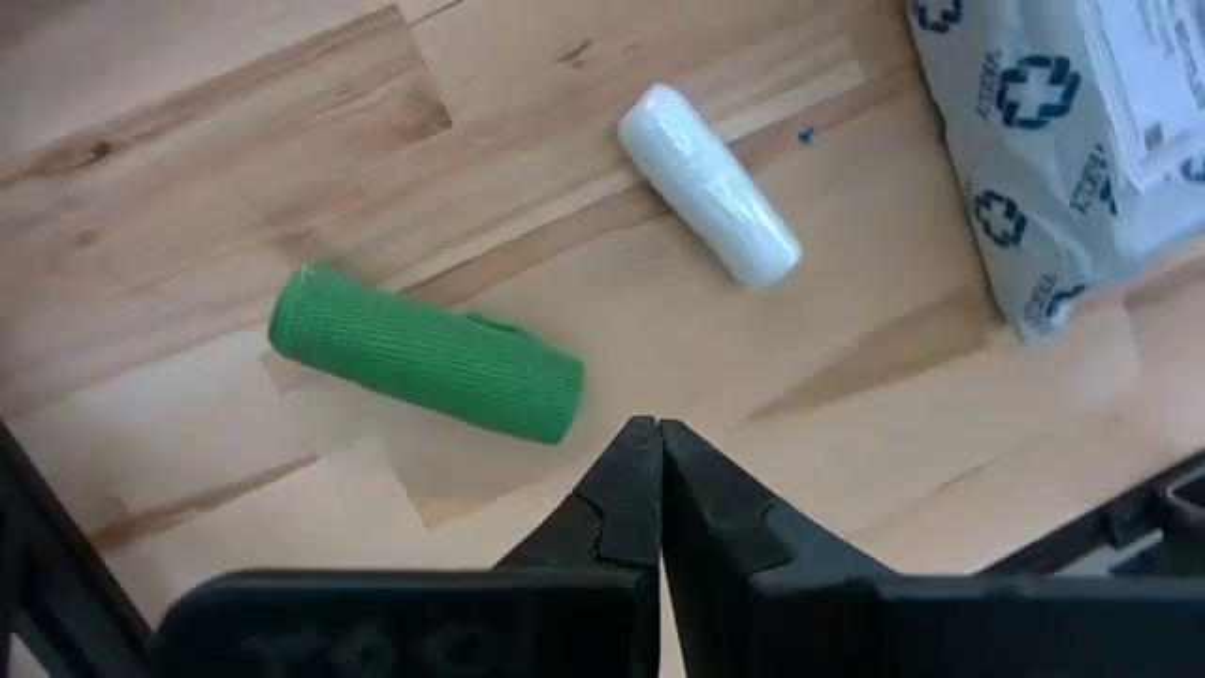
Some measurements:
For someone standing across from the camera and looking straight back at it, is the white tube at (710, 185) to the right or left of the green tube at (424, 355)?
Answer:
left
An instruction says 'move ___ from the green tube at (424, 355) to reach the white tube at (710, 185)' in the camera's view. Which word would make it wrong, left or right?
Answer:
left
